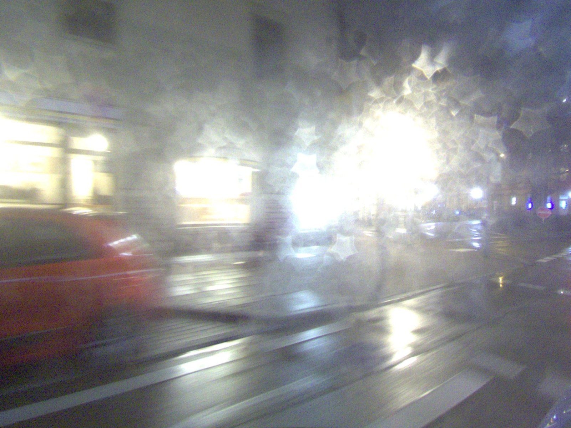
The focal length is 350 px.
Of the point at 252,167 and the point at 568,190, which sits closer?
the point at 252,167

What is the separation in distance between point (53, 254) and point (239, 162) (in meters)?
6.62

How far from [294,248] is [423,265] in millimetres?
3702

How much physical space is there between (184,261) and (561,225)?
20.4 metres

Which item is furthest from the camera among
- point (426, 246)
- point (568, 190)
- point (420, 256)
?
point (568, 190)

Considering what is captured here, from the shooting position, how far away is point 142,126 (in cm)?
945

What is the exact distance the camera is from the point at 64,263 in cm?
333

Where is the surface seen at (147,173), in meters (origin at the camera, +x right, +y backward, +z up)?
(-3.64, -9.49, 1.04)

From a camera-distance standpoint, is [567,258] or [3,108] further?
[567,258]

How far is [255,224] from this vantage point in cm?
1120

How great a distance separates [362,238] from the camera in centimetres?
1455

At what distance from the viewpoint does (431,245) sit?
497 inches

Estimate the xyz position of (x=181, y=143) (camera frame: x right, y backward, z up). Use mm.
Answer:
(-2899, -9973, 1889)

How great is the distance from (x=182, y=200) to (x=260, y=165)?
104 inches

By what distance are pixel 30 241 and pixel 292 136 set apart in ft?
30.8

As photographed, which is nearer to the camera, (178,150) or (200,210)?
(178,150)

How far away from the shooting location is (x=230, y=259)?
8626mm

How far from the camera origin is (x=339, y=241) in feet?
41.7

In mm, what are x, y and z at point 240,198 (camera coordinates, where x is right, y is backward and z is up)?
(-1443, -11367, 488)

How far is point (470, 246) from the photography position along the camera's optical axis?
12.9m

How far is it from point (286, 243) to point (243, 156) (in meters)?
3.31

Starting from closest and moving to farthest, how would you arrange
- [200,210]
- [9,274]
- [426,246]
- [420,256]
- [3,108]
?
[9,274], [3,108], [420,256], [200,210], [426,246]

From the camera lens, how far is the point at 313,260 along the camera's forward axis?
8745mm
